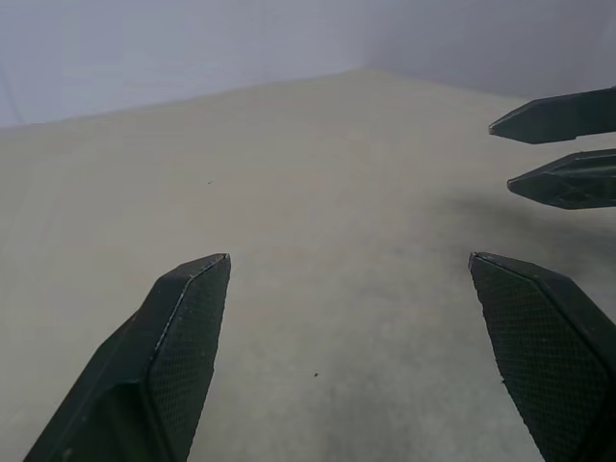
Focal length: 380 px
The estimated depth of point (x=440, y=248) from the camera is 24.8 centimetres.
The depth of point (x=330, y=309) is 20.3 centimetres.
As the crow flies, point (x=330, y=309) to point (x=435, y=219) is 12.2 centimetres.
Point (x=151, y=348) has a depth from the camera of 6.1 centimetres.
As for point (x=435, y=219) and point (x=476, y=427), the farther away is point (x=435, y=219).
In this image, the depth of point (x=249, y=25) is roughly 63.0 centimetres.
A straight line from point (x=249, y=25) to point (x=440, y=248) would be 55.8 centimetres long.
The photo places point (x=442, y=247) at a depth of 24.9 centimetres.
